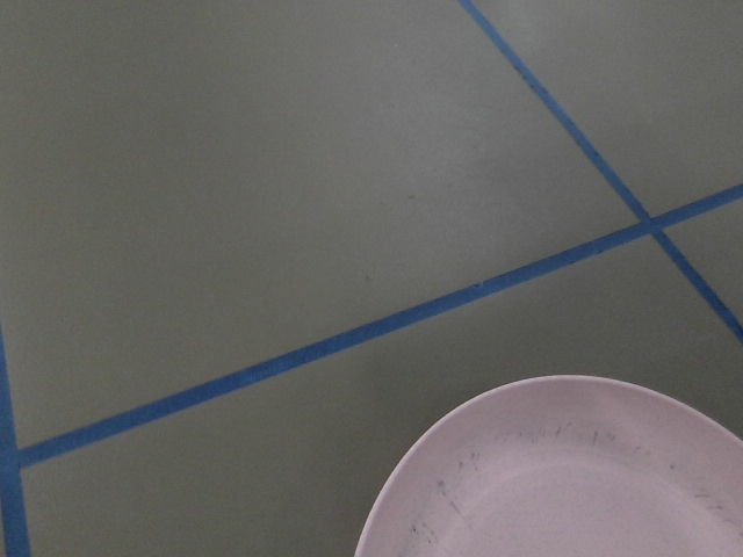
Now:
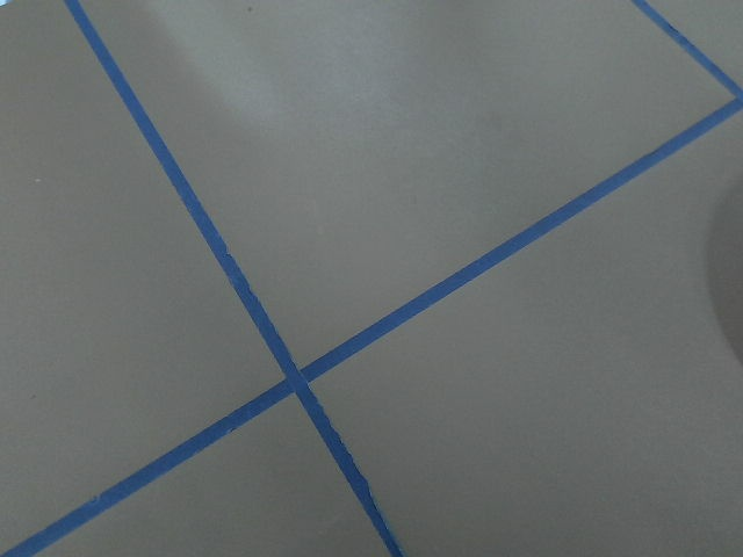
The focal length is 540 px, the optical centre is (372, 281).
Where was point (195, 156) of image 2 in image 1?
[531, 50]
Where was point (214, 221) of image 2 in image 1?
[554, 97]
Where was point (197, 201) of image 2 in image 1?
[538, 81]
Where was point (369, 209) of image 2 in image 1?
[691, 111]
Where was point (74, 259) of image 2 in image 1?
[434, 104]
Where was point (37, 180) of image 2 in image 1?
[394, 44]
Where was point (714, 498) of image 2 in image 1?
out of view
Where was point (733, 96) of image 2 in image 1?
out of view
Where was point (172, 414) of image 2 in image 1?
[539, 233]
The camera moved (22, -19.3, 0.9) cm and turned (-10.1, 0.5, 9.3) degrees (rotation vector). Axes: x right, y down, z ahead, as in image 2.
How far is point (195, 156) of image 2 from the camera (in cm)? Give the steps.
Match in image 1: (531, 50)
Lens distortion: small
Without the rotation = (531, 50) rotated by (10.1, -0.5, -9.3) degrees = (491, -98)
Shift in x = 491 - 195 = 296 px
Pixels from centre = 491 - 372 = 119 px
Depth = (focal length * move right - pixels from centre * move ahead) / shift = (540 * 22 - 119 * 0.9) / 296 = (11880 - 107.1) / 296 = 11772.9 / 296 = 39.8 cm
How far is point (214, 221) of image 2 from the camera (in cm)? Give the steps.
Match in image 1: (554, 97)
Lens distortion: small
Without the rotation = (554, 97) rotated by (10.1, -0.5, -9.3) degrees = (521, -46)
Shift in x = 521 - 214 = 307 px
Pixels from centre = 521 - 372 = 149 px
Depth = (focal length * move right - pixels from centre * move ahead) / shift = (540 * 22 - 149 * 0.9) / 307 = (11880 - 134.1) / 307 = 11745.9 / 307 = 38.3 cm
